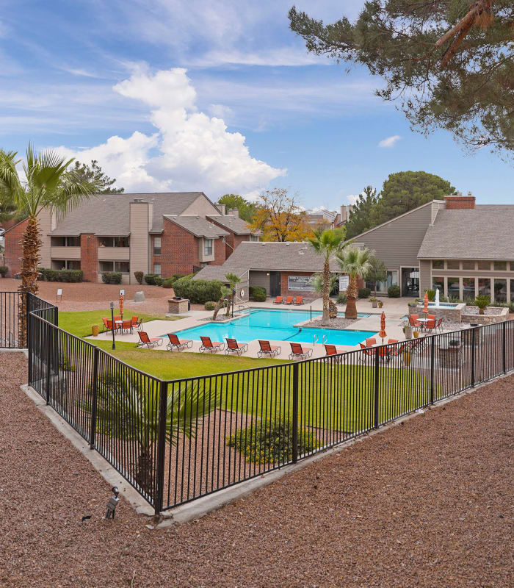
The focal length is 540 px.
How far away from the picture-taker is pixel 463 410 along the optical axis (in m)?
10.6

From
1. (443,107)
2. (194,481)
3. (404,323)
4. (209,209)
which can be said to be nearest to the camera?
(194,481)

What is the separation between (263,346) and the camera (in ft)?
71.3

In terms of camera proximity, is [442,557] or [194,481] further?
[194,481]

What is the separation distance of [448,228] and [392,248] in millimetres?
4622

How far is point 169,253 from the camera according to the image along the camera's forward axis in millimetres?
50125

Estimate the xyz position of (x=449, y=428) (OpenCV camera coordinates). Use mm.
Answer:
(3354, 2341, 9469)

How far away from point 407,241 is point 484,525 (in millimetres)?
38827

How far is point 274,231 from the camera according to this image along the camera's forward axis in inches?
2372

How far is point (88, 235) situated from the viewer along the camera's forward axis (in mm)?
52188

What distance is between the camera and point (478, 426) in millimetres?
9508

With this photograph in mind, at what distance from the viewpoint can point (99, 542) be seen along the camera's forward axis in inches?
212

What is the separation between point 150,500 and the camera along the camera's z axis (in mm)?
6223

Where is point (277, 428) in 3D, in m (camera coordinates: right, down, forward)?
(0.33, 2.18, 8.79)

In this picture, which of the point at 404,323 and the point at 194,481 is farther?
the point at 404,323

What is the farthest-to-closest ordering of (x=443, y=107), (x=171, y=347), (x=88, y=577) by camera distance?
1. (x=171, y=347)
2. (x=443, y=107)
3. (x=88, y=577)

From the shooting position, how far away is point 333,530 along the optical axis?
577 cm

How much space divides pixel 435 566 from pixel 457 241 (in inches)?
1436

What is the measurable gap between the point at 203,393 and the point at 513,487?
4.09 m

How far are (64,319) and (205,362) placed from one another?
46.5ft

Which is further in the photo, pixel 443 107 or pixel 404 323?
pixel 404 323

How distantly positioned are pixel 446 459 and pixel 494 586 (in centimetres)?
322

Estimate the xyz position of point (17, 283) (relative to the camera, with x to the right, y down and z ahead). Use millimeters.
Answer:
(-20582, -914, 46531)
